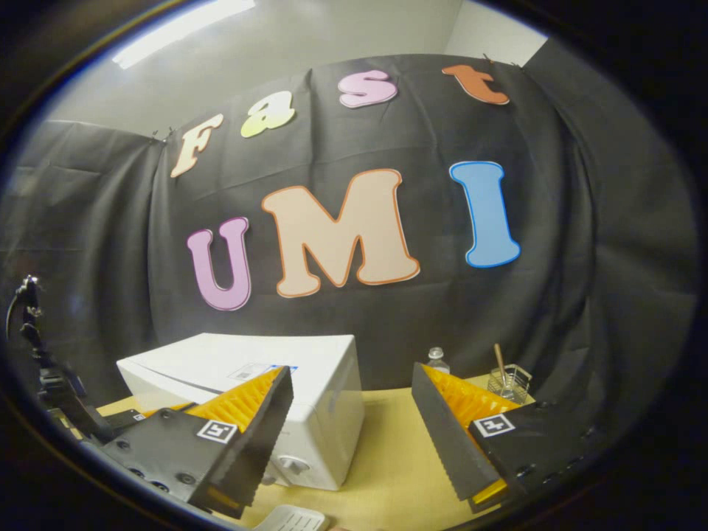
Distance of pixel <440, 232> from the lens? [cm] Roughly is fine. 55 centimeters.
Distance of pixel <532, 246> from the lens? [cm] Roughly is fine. 51 centimeters.
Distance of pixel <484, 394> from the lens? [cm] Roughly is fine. 9 centimeters.
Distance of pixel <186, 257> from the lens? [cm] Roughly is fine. 71 centimeters.
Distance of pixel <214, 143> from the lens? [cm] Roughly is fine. 70 centimeters.
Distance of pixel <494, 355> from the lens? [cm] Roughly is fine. 53 centimeters.
